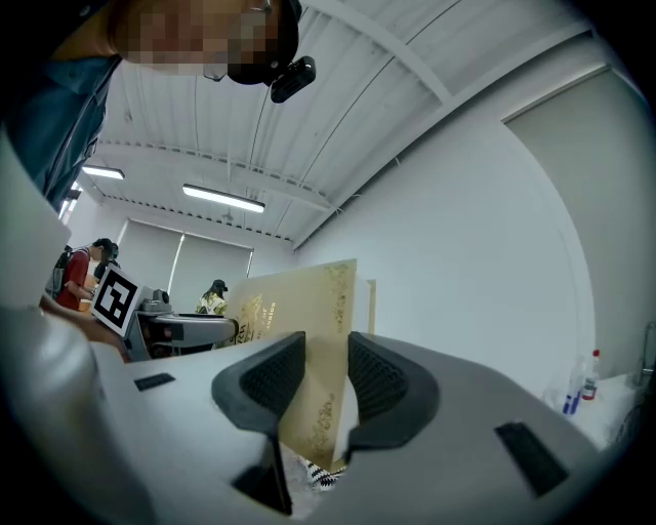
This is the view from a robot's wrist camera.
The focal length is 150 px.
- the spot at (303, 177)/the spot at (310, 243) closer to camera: The spot at (303, 177)
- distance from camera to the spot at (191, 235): 9.2 feet
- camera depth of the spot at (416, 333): 3.0 feet
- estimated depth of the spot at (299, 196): 6.5 feet
